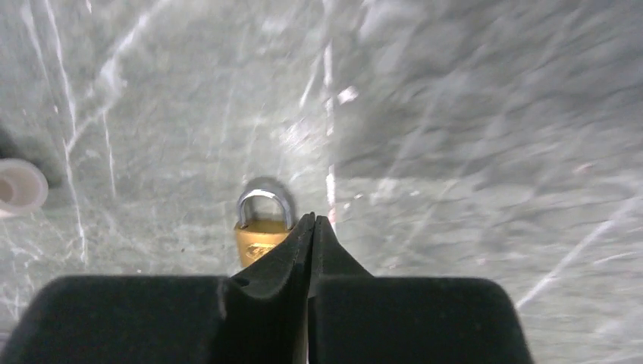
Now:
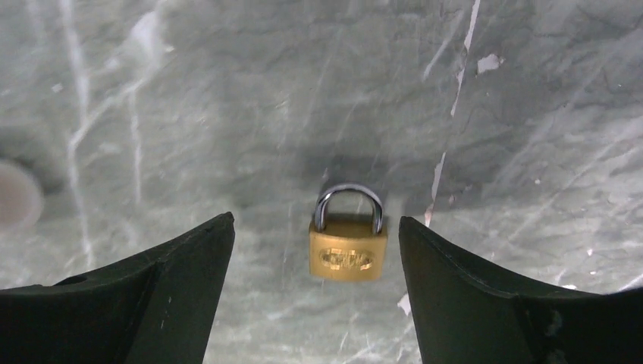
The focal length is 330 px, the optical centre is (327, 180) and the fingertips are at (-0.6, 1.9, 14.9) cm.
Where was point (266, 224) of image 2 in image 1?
[207, 219]
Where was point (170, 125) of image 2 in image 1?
[130, 138]
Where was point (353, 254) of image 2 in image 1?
[272, 247]
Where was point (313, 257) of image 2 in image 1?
[240, 248]
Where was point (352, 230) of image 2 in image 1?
[269, 227]
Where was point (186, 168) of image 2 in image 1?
[145, 171]
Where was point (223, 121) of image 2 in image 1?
[166, 136]
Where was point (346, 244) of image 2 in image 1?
[265, 239]
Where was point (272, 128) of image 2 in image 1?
[200, 142]
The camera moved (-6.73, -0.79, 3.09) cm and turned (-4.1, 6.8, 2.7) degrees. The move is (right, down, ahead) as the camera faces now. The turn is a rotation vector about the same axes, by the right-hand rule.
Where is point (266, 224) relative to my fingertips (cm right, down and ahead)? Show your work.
Same point in image 1: (207, 219)
Lens distortion: small
Without the rotation = (207, 219) rotated by (4.1, -6.8, -2.7) degrees = (163, 203)
Disparity in x = 163 - 266 = -103 px
Pixels from centre = 163 - 327 = -164 px
Depth = (focal length * move right - pixels from centre * move ahead) / disparity = (330 * (-6.73) - (-164) * 3.09) / (-103) = (-2220.9 - (-506.76)) / (-103) = -1714.14 / (-103) = 16.6 cm
Right of the camera = (x - centre x) * depth / focal length = (266 - 327) * 16.6 / 330 = -3.1 cm
Down from the camera = (y - centre y) * depth / focal length = (224 - 180) * 16.6 / 330 = 2.2 cm
Offset = (right, down, depth) - fingertips = (-3.1, 2.2, 16.6) - (-0.6, 1.9, 14.9) = (-2.5, 0.3, 1.7) cm
Between the fingers? maybe
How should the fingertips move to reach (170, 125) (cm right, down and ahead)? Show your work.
Same point in image 1: (130, 138)
Lens distortion: small
Without the rotation = (130, 138) rotated by (4.1, -6.8, -2.7) degrees = (67, 120)
Disparity in x = 67 - 170 = -103 px
Pixels from centre = 67 - 327 = -260 px
Depth = (focal length * move right - pixels from centre * move ahead) / disparity = (330 * (-6.73) - (-260) * 3.09) / (-103) = (-2220.9 - (-803.4)) / (-103) = -1417.5 / (-103) = 13.8 cm
Right of the camera = (x - centre x) * depth / focal length = (170 - 327) * 13.8 / 330 = -6.6 cm
Down from the camera = (y - centre y) * depth / focal length = (125 - 180) * 13.8 / 330 = -2.3 cm
Offset = (right, down, depth) - fingertips = (-6.6, -2.3, 13.8) - (-0.6, 1.9, 14.9) = (-6.0, -4.2, -1.1) cm
Between the fingers? no
